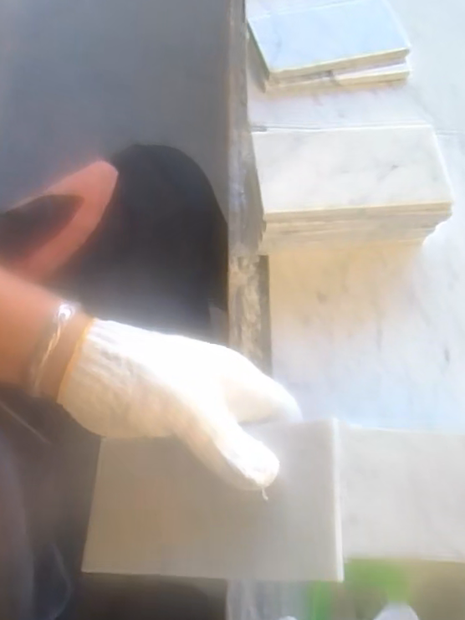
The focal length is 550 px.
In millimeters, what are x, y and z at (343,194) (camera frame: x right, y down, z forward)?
(87, -91, 435)

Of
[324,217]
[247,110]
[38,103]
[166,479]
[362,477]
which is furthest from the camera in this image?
[38,103]

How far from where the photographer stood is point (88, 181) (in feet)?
1.545

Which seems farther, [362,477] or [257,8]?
[257,8]

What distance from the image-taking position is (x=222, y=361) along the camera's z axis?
1.028 feet

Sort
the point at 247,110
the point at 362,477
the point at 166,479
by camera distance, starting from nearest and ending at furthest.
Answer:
1. the point at 166,479
2. the point at 362,477
3. the point at 247,110

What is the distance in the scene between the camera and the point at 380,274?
1.565ft

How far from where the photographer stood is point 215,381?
30.4cm

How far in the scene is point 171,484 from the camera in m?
0.308

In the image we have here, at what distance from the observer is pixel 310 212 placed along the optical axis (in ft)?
1.407

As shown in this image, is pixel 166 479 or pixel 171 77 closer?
pixel 166 479

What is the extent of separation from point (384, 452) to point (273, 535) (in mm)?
115

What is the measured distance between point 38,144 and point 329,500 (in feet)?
4.970

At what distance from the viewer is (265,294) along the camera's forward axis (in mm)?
477

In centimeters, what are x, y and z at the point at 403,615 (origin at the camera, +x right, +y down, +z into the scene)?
(10.0, 17.9, 32.5)

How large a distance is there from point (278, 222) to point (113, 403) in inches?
8.26

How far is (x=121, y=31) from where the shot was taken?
1746 mm

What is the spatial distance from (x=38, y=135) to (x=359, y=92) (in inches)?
47.94

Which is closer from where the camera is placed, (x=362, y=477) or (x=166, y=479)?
(x=166, y=479)

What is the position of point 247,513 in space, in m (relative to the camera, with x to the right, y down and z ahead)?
(0.008, 0.105, 0.286)

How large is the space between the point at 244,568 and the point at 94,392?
4.67 inches

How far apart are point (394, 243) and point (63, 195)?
28.6cm

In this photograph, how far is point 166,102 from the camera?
157.7 cm
